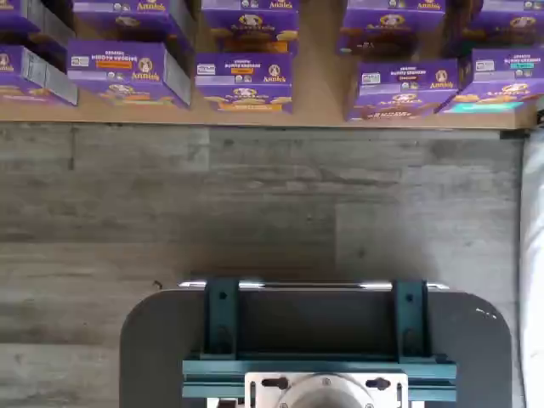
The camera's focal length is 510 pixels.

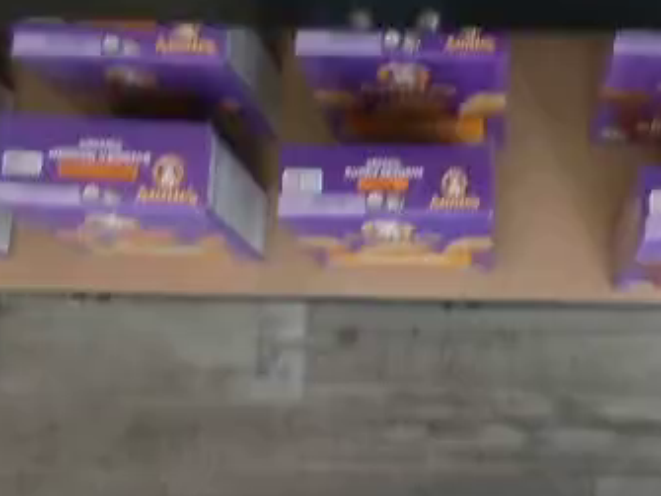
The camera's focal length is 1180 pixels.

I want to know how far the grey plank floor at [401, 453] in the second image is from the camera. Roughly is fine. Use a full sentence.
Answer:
In camera coordinates, the grey plank floor at [401, 453] in the second image has a depth of 991 millimeters.
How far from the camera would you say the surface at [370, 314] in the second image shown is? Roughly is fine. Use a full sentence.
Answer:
The depth of the surface at [370, 314] in the second image shown is 1017 millimeters.
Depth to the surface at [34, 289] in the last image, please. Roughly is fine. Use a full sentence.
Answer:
The estimated depth of the surface at [34, 289] in the last image from the camera is 1000 millimeters.
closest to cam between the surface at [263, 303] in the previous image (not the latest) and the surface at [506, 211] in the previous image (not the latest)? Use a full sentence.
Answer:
Comparing the surface at [263, 303] in the previous image (not the latest) and the surface at [506, 211] in the previous image (not the latest), the smaller distance from the camera belongs to the surface at [263, 303] in the previous image (not the latest).
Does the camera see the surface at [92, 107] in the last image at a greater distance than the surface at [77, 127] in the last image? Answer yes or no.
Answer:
yes
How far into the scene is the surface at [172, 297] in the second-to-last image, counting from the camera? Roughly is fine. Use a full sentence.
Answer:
In camera coordinates, the surface at [172, 297] in the second-to-last image has a depth of 667 millimeters.
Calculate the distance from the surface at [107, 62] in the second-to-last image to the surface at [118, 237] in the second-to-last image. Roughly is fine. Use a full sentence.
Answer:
The segment joining the surface at [107, 62] in the second-to-last image and the surface at [118, 237] in the second-to-last image has a length of 386 millimeters.
